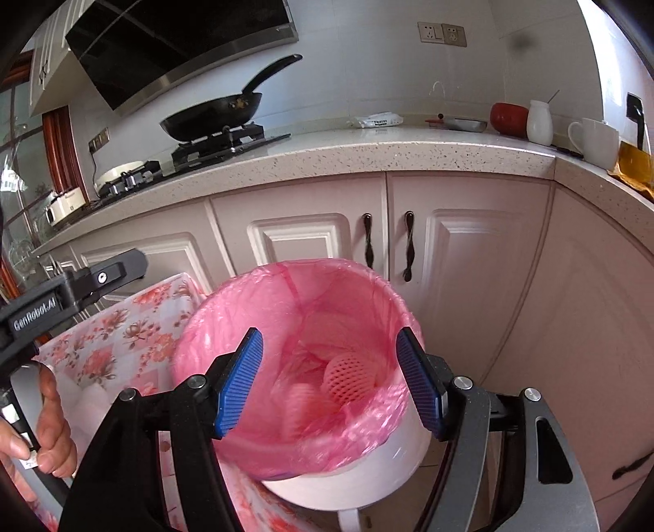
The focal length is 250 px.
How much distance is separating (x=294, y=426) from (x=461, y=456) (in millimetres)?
289

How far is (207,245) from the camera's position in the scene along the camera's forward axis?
0.448 metres

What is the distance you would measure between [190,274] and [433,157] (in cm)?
51.7

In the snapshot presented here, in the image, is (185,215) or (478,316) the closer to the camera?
(185,215)

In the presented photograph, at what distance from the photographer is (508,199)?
12.30 inches

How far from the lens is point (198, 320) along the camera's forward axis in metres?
0.257

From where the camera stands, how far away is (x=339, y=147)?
0.967 feet

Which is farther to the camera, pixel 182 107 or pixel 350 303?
pixel 182 107

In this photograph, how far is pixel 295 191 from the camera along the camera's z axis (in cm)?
36.4

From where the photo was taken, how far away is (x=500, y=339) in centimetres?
49.0

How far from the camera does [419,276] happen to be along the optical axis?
0.424 metres

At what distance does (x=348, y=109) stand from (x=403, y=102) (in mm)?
192

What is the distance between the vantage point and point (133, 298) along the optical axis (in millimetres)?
438

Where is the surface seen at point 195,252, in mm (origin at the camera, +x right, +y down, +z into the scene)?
(-274, -36, 469)

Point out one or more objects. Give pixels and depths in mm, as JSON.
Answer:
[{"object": "red pot", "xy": [509, 118], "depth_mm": 455}, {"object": "white waste bin", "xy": [359, 479], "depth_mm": 257}, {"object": "gas hob", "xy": [220, 141], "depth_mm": 523}, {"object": "speckled counter", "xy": [368, 149], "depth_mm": 290}, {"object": "pink bag", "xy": [229, 327], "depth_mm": 298}, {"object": "floral cloth", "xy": [118, 339], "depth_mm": 330}]

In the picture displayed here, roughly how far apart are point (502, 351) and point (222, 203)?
2.304 ft

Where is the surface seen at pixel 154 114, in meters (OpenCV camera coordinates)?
(-0.800, -0.712, 0.779)

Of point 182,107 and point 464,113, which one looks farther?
point 182,107
